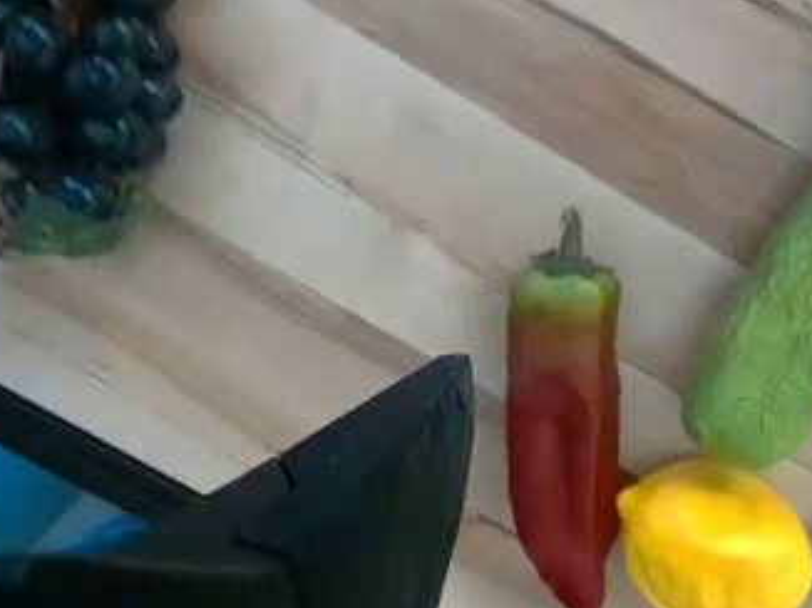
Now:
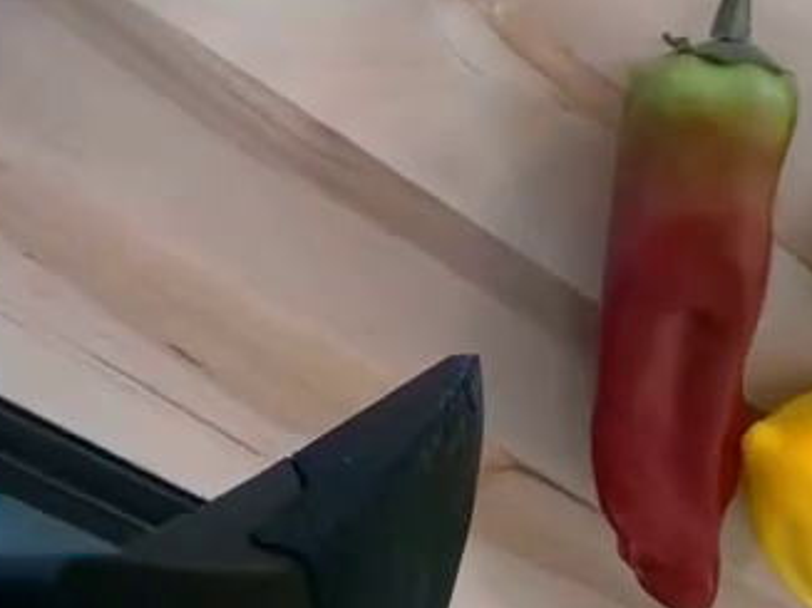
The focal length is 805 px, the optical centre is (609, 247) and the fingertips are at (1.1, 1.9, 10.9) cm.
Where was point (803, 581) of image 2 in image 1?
[651, 592]
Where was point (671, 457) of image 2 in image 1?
[561, 513]
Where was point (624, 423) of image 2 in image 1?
[528, 491]
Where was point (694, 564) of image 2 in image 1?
[584, 582]
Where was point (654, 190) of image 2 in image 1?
[526, 350]
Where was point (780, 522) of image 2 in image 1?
[632, 553]
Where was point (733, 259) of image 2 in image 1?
[576, 390]
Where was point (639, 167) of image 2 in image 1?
[517, 336]
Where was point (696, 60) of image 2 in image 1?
[541, 273]
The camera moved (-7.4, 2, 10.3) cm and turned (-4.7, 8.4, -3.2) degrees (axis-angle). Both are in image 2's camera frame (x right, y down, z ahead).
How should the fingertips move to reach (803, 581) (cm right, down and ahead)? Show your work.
Same point in image 1: (651, 592)
Lens distortion: small
With the camera's turn undone = (651, 592) rotated by (4.7, -8.4, 3.2) degrees = (516, 516)
Shift in x = 516 - 803 = -287 px
Pixels from centre = 516 - 609 = -93 px
Depth = (focal length * move right - pixels from centre * move ahead) / shift = (805 * (-7.4) - (-93) * 10.3) / (-287) = (-5957 - (-957.9)) / (-287) = -4999.1 / (-287) = 17.4 cm
Right of the camera = (x - centre x) * depth / focal length = (803 - 609) * 17.4 / 805 = 4.2 cm
Down from the camera = (y - centre y) * depth / focal length = (581 - 247) * 17.4 / 805 = 7.2 cm
From the fingertips = (right, down, depth) - fingertips = (4.2, 7.2, 17.4) - (1.1, 1.9, 10.9) = (3.1, 5.3, 6.5) cm
If I closed now, would that point be between the fingertips? no
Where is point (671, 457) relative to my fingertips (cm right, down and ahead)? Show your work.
Same point in image 1: (561, 513)
Lens distortion: small
With the camera's turn undone = (561, 513) rotated by (4.7, -8.4, 3.2) degrees = (430, 440)
Shift in x = 430 - 671 = -241 px
Pixels from centre = 430 - 609 = -179 px
Depth = (focal length * move right - pixels from centre * move ahead) / shift = (805 * (-7.4) - (-179) * 10.3) / (-241) = (-5957 - (-1843.7)) / (-241) = -4113.3 / (-241) = 17.1 cm
Right of the camera = (x - centre x) * depth / focal length = (671 - 609) * 17.1 / 805 = 1.3 cm
Down from the camera = (y - centre y) * depth / focal length = (457 - 247) * 17.1 / 805 = 4.5 cm
From the fingertips = (right, down, depth) - fingertips = (1.3, 4.5, 17.1) - (1.1, 1.9, 10.9) = (0.2, 2.6, 6.2) cm
If I closed now, would that point be between the fingertips? no
